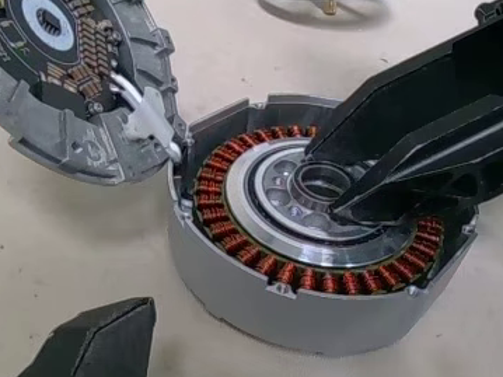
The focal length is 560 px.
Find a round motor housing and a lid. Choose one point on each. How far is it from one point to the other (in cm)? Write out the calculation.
Round motor housing: pixel (318, 317), depth ≈ 12.0 cm
Lid: pixel (13, 2), depth ≈ 11.2 cm
Difference across the image ≈ 9.1 cm
Depth difference = 12.0 − 11.2 = 0.8 cm
Straight-line distance = √(difference across the image² + depth difference²) = √(9.1² + 0.8²) = 9.1 cm
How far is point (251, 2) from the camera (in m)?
0.269
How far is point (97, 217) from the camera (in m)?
0.151
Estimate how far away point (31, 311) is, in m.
0.127
